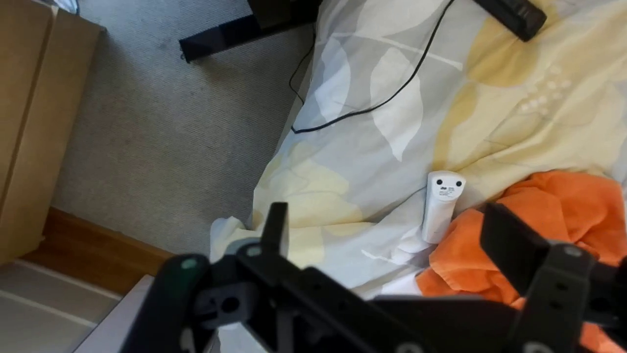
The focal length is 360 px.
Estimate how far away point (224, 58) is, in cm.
126.7
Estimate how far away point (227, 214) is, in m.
1.38
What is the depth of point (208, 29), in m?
1.15
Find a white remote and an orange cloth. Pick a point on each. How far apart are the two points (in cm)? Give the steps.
White remote: at (441, 210), depth ≈ 63.2 cm
Orange cloth: at (570, 208), depth ≈ 64.0 cm
Difference in the image plane ≈ 23.3 cm
Depth difference = 64.0 − 63.2 = 0.8 cm
Total distance = √(difference in the image plane² + depth difference²) = √(23.3² + 0.8²) = 23.3 cm
